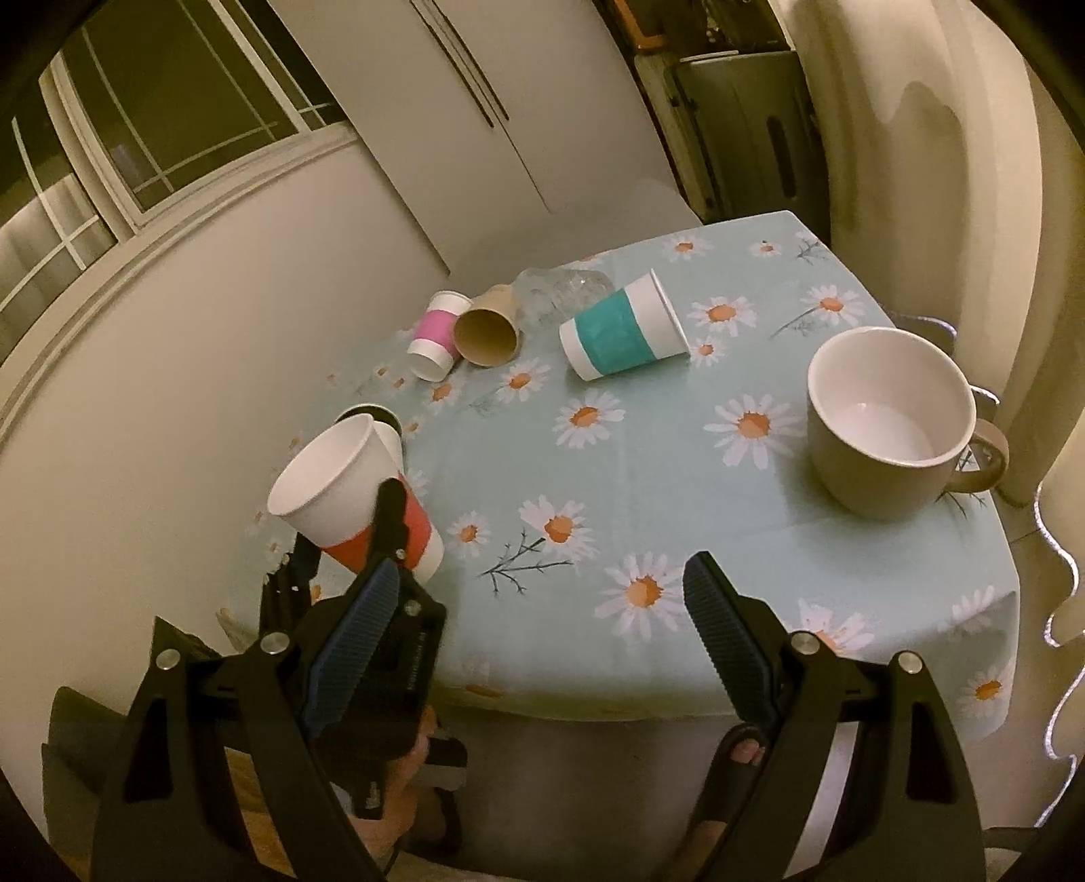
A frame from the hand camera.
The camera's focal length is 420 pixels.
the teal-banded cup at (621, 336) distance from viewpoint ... 30.1 centimeters
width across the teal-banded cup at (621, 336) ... 6.0 centimeters
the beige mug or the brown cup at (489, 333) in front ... the beige mug
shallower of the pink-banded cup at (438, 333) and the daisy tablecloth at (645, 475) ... the daisy tablecloth
